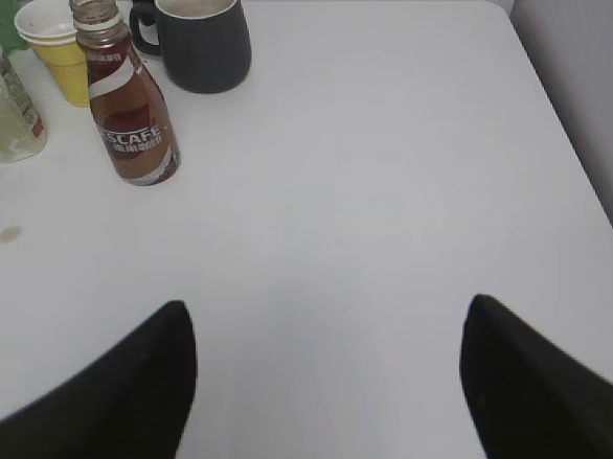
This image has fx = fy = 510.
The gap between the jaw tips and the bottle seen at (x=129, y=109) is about 32.2cm.
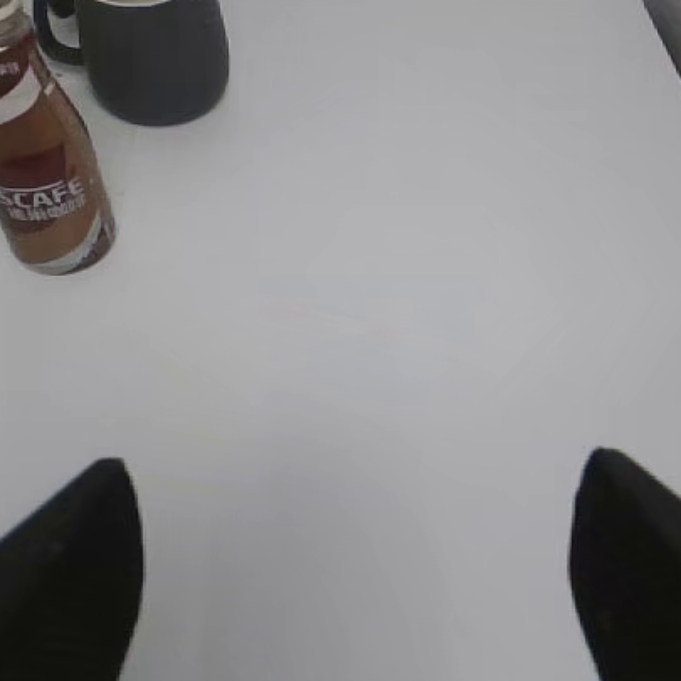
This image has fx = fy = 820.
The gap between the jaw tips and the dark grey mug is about 42.8cm.
